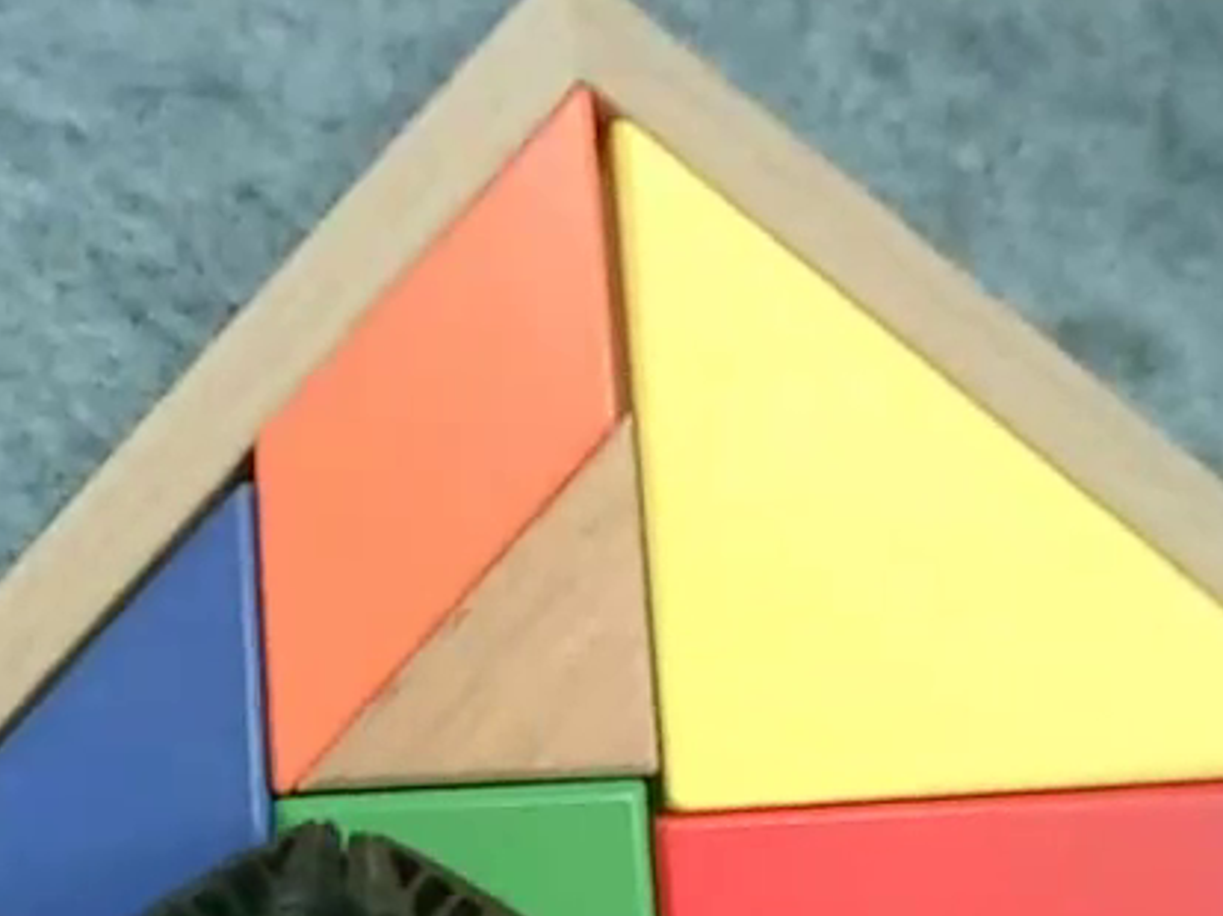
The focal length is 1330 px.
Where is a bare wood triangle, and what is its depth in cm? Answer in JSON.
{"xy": [533, 672], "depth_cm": 12.7}
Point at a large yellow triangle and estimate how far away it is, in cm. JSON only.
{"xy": [869, 551], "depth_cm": 12.7}
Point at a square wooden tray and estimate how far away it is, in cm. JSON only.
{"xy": [426, 143], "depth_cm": 13.4}
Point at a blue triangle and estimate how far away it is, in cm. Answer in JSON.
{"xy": [116, 778], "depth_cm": 12.8}
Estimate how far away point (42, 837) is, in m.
0.127
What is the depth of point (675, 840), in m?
0.125
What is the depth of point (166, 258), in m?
0.142
